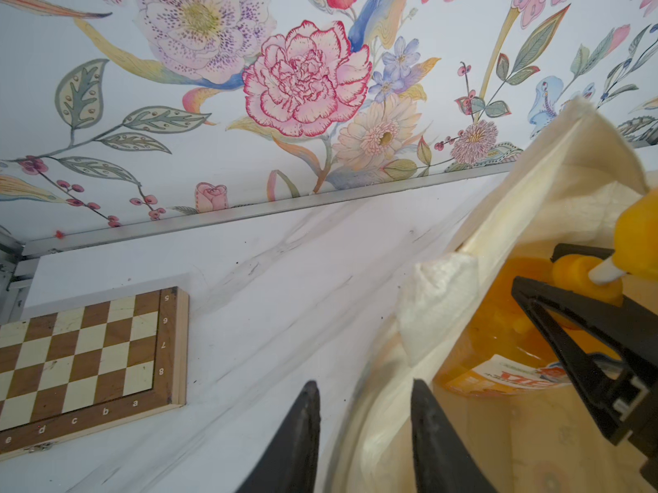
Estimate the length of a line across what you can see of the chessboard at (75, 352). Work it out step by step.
Real size ≈ 12.9 cm
Opposite edges: (66, 310), (92, 432)
Apparent size = √((92 − 66)² + (432 − 310)²) = 125 px
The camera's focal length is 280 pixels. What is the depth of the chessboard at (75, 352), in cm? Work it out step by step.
Distance from the camera = focal length × real size ÷ apparent size = 280 × 12.9 ÷ 125 = 28.9 cm
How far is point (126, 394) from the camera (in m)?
0.273
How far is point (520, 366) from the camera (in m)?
0.167
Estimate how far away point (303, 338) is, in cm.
34.2
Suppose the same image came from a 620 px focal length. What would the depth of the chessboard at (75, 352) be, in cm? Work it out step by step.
Distance from the camera = focal length × real size ÷ apparent size = 620 × 12.9 ÷ 125 = 64.0 cm
